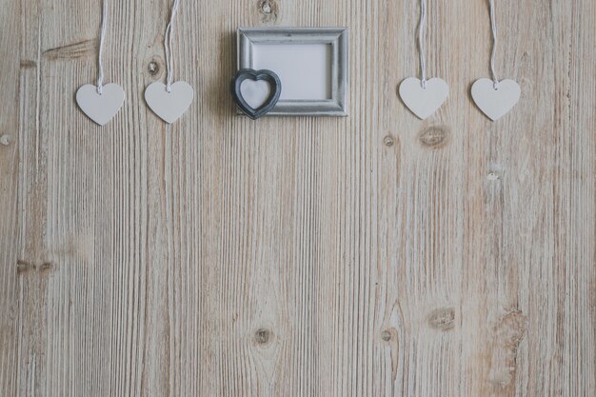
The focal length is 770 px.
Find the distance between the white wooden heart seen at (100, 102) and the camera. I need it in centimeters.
69.4
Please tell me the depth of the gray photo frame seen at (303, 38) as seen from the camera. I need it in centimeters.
67.8
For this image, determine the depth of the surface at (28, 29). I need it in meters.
0.699
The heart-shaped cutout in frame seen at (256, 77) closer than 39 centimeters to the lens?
no
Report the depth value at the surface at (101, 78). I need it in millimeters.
694
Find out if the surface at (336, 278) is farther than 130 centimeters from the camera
no
